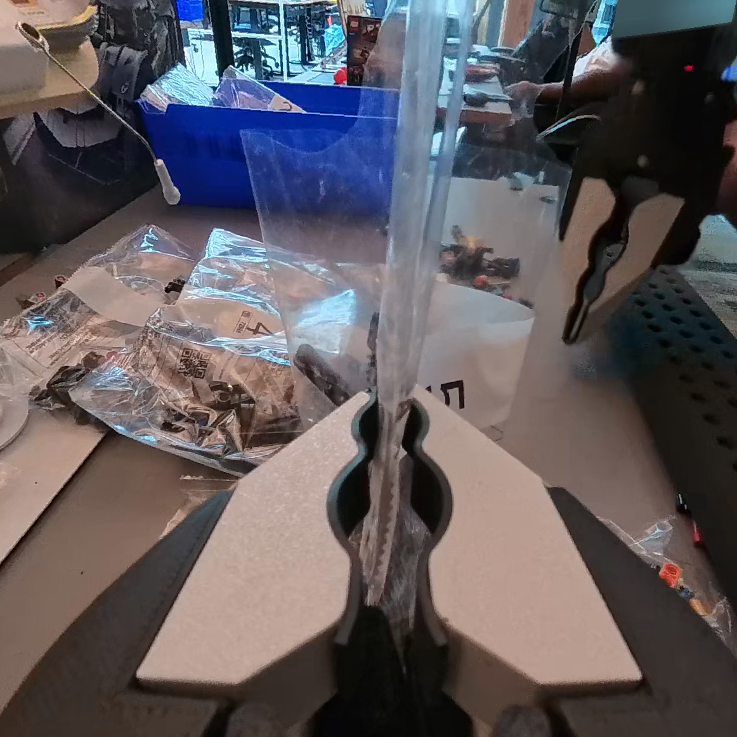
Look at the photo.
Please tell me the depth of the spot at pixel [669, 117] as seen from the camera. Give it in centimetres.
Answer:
Close to 31.6 cm.
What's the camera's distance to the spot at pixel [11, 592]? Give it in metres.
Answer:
Around 0.213 m.
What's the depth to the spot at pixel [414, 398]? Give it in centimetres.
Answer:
Estimated at 12.2 cm.
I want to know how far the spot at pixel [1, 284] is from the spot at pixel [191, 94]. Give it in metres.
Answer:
I get 0.353 m.
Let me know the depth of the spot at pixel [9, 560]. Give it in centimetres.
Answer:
It's about 22.7 cm away.
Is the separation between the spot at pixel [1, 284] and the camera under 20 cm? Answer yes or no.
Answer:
no
